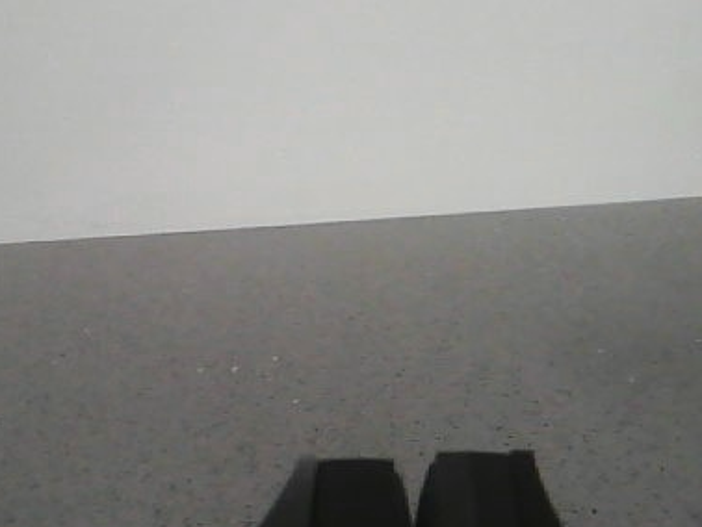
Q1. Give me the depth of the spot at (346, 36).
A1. about 27.0 inches

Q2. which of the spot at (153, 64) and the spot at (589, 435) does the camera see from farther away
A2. the spot at (153, 64)

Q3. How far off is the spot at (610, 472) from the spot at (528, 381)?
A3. about 3.4 inches

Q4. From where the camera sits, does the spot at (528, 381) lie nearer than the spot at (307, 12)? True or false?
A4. true

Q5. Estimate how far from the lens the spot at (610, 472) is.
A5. about 14.0 inches

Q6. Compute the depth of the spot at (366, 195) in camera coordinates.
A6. about 28.5 inches

